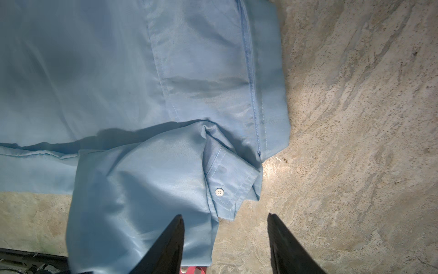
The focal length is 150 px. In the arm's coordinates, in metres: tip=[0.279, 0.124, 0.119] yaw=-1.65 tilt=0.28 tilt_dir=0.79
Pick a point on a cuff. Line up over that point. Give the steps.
Cuff: pixel (227, 182)
Going straight down, the gripper lands at: (239, 159)
Error right in the image ≈ -0.014 m
Error up in the image ≈ -0.033 m
Image right, in the arm's axes = (cos(yaw), sin(yaw)) = (cos(-1.65), sin(-1.65)) = (-0.079, -0.997)
Image up, in the arm's axes = (-sin(yaw), cos(yaw)) = (0.997, -0.079)
Move = error right × image right + error up × image up = -0.014 × (-0.079, -0.997) + (-0.033) × (0.997, -0.079) = (-0.032, 0.017) m
Target = tip + move = (0.279, 0.124) + (-0.032, 0.017) = (0.247, 0.141) m
Distance to move = √((-0.032)² + 0.017²) = 0.036 m
Lined up before the move (within 0.02 m)? 0.036 ≥ 0.02, so no
